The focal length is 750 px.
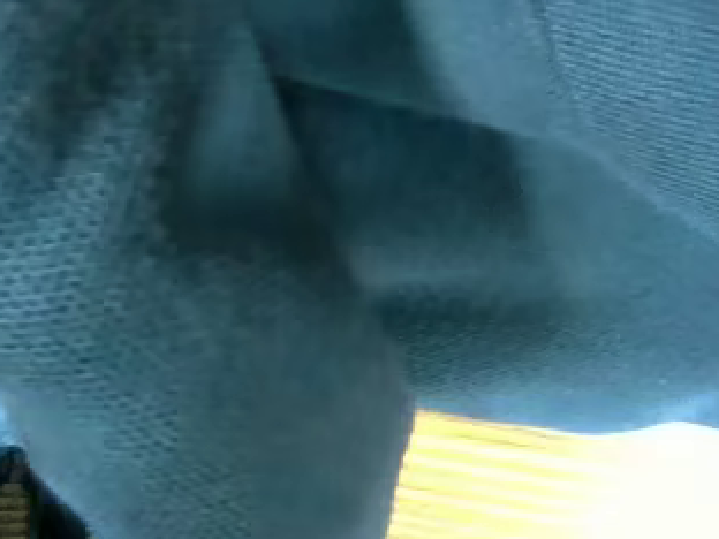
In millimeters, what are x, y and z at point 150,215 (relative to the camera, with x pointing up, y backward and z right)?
(6, -86, -24)

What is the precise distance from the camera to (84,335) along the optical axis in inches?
3.34

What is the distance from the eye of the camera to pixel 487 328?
0.14m

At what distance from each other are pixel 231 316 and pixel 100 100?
1.23 inches

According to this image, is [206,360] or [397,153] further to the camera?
[397,153]

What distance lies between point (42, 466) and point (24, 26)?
52mm

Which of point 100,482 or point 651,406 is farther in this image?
point 651,406

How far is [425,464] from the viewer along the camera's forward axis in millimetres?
202

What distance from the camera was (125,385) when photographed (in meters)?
0.09

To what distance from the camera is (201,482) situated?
9.6cm

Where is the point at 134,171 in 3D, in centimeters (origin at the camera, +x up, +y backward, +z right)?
(1.1, -8.4, -2.5)

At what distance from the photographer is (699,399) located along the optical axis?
0.499ft

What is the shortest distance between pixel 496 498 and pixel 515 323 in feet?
0.27

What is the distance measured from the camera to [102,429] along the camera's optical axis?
3.55 inches

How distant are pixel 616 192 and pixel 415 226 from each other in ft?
0.12

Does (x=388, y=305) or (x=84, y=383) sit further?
(x=388, y=305)

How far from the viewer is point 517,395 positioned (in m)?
0.15
